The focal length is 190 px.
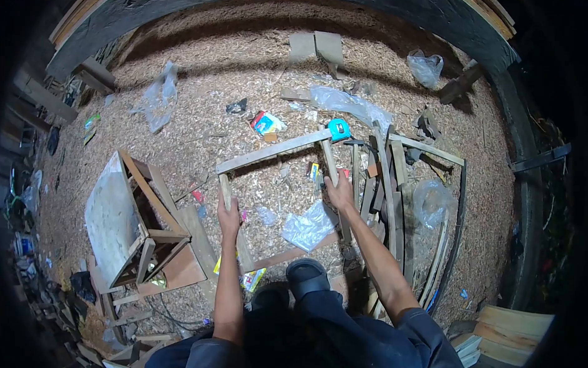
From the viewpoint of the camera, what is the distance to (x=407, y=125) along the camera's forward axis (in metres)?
0.670

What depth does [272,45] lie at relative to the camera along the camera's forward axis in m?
0.639

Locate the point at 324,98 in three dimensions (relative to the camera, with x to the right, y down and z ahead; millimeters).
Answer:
(115, -325, 672)

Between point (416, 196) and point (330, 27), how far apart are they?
0.740 meters

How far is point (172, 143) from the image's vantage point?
616 mm

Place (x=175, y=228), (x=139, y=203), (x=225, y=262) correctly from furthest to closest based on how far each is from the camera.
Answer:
(x=139, y=203) > (x=175, y=228) > (x=225, y=262)

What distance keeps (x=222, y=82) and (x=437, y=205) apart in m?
0.975

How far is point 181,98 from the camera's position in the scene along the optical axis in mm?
638

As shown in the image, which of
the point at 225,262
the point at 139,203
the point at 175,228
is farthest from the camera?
the point at 139,203

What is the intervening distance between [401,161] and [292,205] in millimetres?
398

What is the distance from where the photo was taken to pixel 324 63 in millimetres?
653

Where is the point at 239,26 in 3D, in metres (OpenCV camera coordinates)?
(-0.233, -0.691, 0.608)

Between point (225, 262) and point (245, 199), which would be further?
point (245, 199)

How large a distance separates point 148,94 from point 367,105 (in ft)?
3.248

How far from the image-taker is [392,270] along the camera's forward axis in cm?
32.5

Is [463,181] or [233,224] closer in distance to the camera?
[233,224]

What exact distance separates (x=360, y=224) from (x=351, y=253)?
0.205m

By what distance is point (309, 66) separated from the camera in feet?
2.161

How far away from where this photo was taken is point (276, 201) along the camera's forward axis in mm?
603

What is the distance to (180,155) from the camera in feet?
2.010

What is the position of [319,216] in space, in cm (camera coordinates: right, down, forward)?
(8.2, 10.3, 60.5)

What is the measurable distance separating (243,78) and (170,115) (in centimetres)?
33.0

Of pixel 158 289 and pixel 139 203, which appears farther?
pixel 139 203
